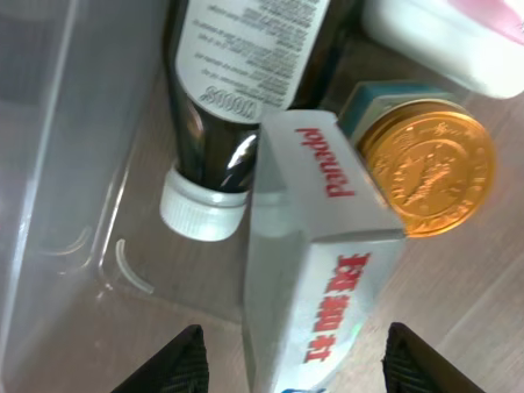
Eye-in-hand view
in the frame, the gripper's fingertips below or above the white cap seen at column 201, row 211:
below
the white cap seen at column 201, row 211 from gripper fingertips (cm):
5.7
